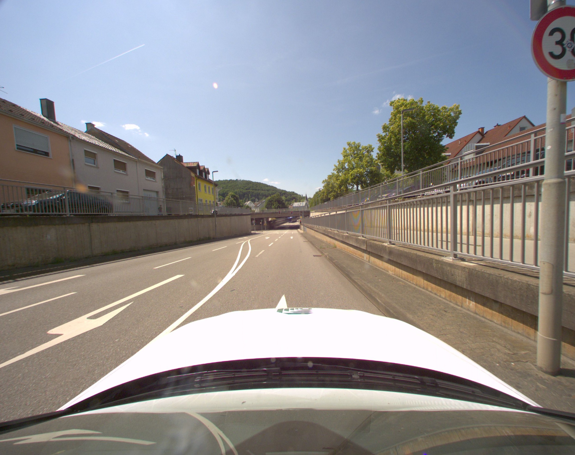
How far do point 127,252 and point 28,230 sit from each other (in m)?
4.98

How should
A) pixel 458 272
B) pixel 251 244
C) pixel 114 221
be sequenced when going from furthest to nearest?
pixel 251 244 → pixel 114 221 → pixel 458 272

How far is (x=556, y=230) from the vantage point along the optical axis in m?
1.92

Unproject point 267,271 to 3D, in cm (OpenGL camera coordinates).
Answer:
(-82, -153, -736)

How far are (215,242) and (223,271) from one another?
51.8 ft

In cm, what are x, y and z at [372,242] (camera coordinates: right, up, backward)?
(265, -51, -706)

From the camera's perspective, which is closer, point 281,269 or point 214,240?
point 281,269

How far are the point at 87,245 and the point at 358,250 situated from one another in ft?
41.7

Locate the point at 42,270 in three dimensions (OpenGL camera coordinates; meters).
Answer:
(-8.78, -1.54, -7.58)

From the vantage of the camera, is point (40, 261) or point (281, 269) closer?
point (281, 269)

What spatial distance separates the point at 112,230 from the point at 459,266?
1516 cm

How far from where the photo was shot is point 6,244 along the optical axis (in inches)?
295

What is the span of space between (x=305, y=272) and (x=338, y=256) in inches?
111

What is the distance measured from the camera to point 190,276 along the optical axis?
6.77m

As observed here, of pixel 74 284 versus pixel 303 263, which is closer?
pixel 74 284

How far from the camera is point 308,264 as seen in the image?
865cm

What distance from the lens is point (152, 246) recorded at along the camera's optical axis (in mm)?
15150

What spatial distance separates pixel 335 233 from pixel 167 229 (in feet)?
43.1

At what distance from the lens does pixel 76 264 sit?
28.8 ft

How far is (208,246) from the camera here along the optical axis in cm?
1706

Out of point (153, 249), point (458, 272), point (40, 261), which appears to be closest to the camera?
point (458, 272)

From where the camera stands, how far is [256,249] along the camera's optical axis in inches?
566

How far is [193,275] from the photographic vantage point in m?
6.92
